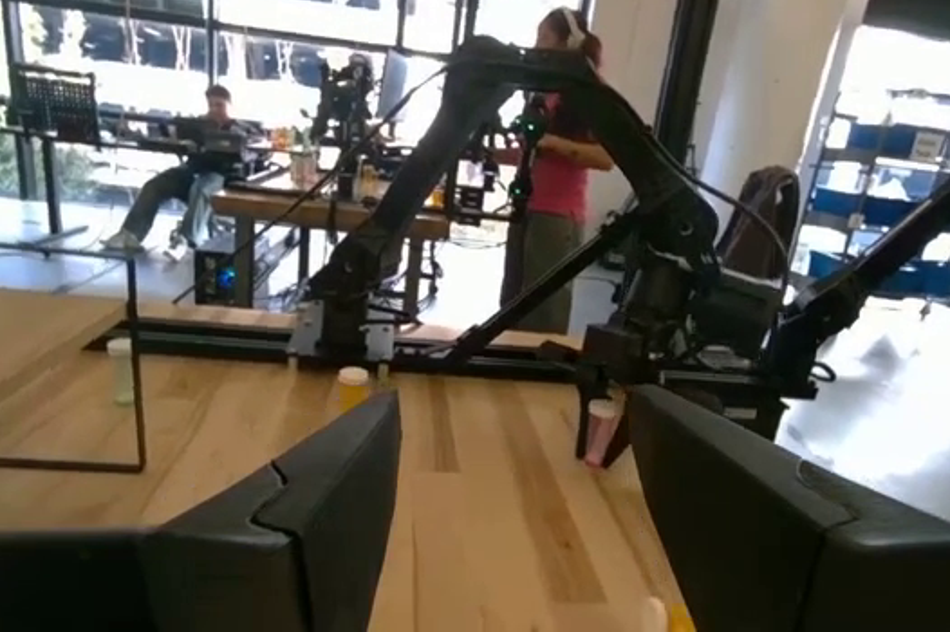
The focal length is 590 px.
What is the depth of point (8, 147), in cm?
382.4
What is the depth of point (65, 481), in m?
0.46
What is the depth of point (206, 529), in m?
0.06
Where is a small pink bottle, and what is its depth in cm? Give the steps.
Location: (602, 407)
Edges: (598, 467), (604, 400)
Size in the image = √((604 - 598)² + (467 - 400)²) = 67 px
Physical size ≈ 6.7 cm
Depth = focal length × physical size / size in the image = 590 × 6.7 / 67 = 59.0 cm
